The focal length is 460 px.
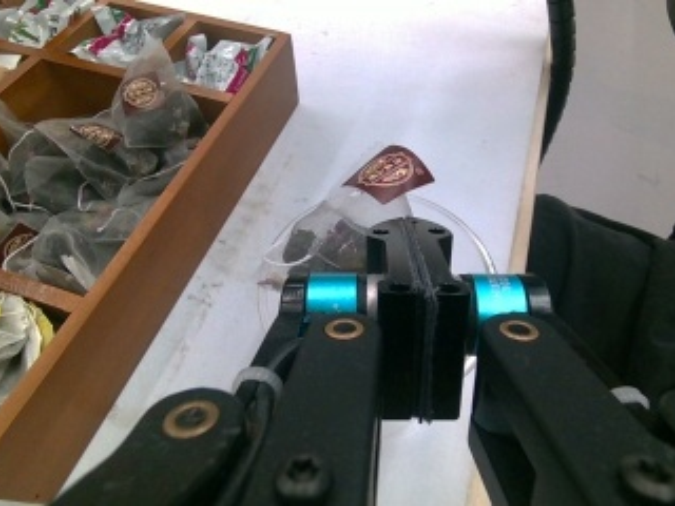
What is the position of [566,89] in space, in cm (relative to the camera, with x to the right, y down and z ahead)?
(19.3, -13.8, 37.2)

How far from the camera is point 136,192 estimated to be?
23.3 cm

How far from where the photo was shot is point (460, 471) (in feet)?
0.63

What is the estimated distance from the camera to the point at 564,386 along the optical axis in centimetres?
6.0

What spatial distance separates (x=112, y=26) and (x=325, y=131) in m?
0.15

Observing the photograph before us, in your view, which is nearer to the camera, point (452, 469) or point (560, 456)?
point (560, 456)

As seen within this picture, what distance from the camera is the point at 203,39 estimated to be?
0.931 feet

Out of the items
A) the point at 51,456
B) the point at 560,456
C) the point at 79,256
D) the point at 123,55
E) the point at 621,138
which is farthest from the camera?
the point at 621,138

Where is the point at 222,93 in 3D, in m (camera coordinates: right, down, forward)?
(-0.061, -0.085, 0.249)

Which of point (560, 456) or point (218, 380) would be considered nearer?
point (560, 456)

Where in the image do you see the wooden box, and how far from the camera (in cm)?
(186, 226), 22.8 cm

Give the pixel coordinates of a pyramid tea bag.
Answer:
(334, 239)

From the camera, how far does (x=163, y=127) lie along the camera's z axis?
23.3cm

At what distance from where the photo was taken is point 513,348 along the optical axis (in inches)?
2.71

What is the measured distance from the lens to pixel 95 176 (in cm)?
24.4

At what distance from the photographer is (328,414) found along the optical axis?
0.06 metres

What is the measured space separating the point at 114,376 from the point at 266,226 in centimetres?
10.7

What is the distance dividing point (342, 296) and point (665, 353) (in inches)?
12.50

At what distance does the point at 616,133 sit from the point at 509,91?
100.0 centimetres

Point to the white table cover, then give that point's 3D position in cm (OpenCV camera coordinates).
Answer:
(425, 95), at (6.2, -11.1, 32.1)
